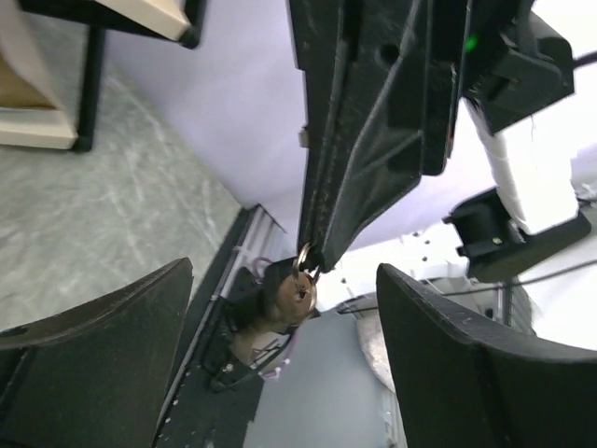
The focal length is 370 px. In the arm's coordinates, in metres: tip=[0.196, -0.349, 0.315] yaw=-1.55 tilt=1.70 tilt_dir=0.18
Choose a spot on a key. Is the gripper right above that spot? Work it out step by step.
Key: at (300, 291)
Where the gripper would land: (282, 269)
Offset right in the image ≈ -0.002 m
Offset up in the image ≈ -0.018 m
Image right, in the arm's axes = (cos(yaw), sin(yaw)) = (cos(-1.55), sin(-1.55)) = (0.021, -1.000)
Image up, in the arm's axes = (-sin(yaw), cos(yaw)) = (1.000, 0.021)
Move = offset right * image right + offset up * image up = -0.002 * (0.021, -1.000) + (-0.018) * (1.000, 0.021) = (-0.018, 0.002) m
Target = tip + move = (0.196, -0.349) + (-0.018, 0.002) = (0.178, -0.347) m
Distance to move = sqrt((-0.018)^2 + 0.002^2) = 0.018 m
Lined up (within 0.02 m)? 0.018 < 0.02, so yes
